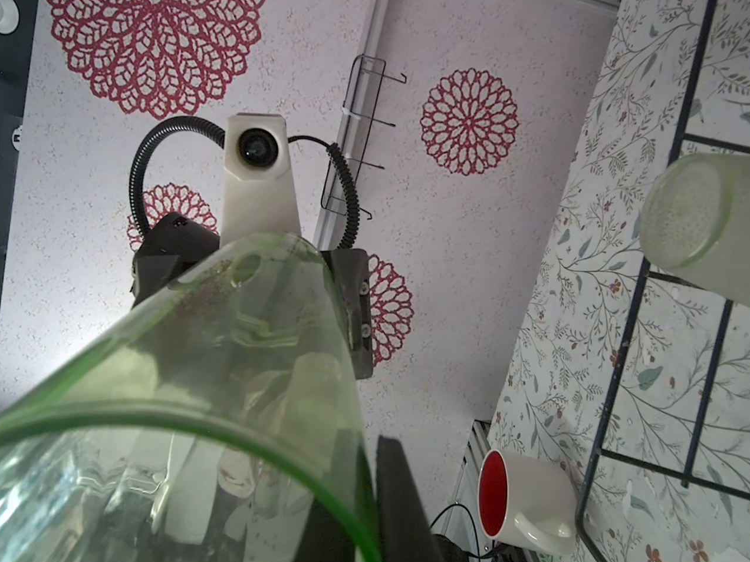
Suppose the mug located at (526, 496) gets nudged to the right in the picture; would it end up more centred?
no

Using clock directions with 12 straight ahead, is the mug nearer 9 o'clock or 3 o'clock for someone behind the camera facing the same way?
3 o'clock

